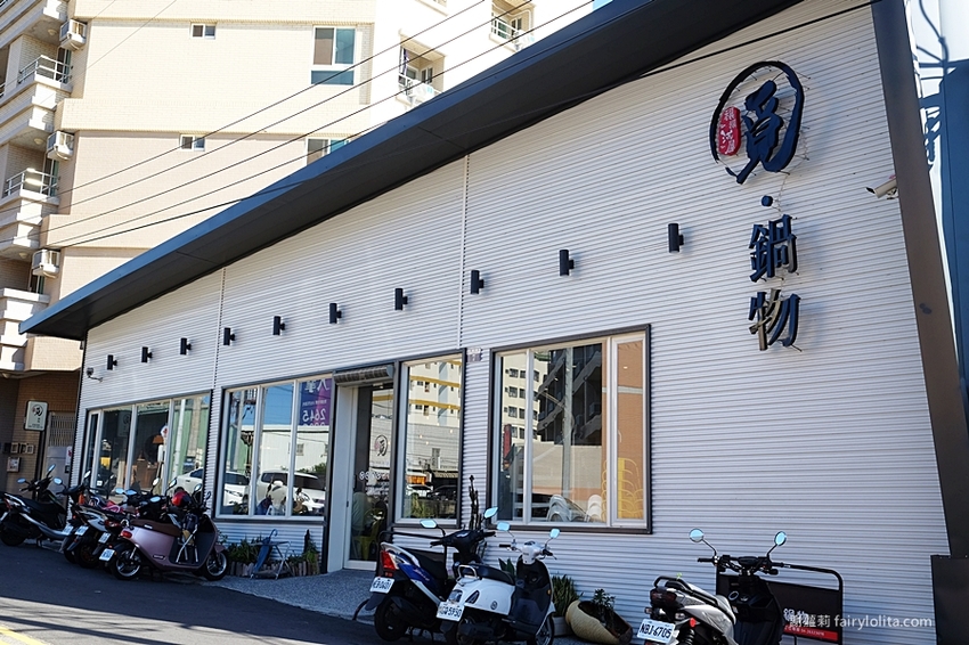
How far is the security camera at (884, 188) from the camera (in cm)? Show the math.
Opposite edges: (866, 187), (897, 187)
True span ≈ 25.9 cm
Span in pixels = 897 - 866 = 31 px
Focal length ≈ 940 px
Depth = focal length × true span / span in pixels = 940 × 25.9 / 31 = 785.4 cm
